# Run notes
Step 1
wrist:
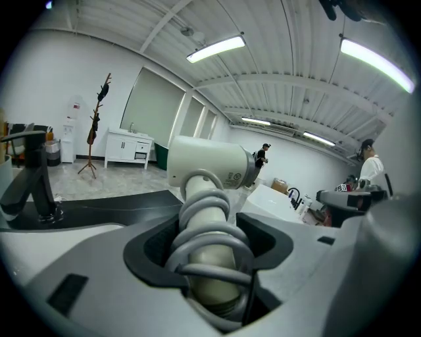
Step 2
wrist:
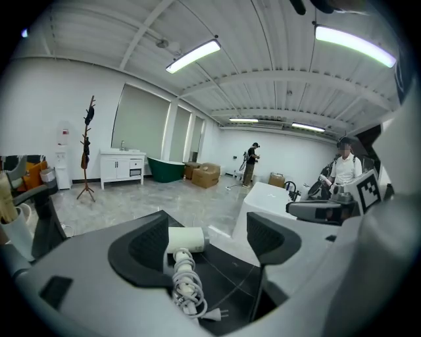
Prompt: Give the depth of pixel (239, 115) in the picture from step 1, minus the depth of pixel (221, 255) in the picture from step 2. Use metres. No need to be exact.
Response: 3.9

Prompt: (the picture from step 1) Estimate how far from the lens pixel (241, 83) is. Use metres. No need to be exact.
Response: 2.1

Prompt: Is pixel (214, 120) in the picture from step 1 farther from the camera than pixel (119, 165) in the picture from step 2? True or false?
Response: true

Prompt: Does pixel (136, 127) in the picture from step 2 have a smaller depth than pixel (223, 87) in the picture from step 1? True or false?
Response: true

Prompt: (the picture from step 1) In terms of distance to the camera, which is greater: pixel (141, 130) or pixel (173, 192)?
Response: pixel (141, 130)

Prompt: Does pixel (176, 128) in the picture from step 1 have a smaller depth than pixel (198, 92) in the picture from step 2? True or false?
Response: false

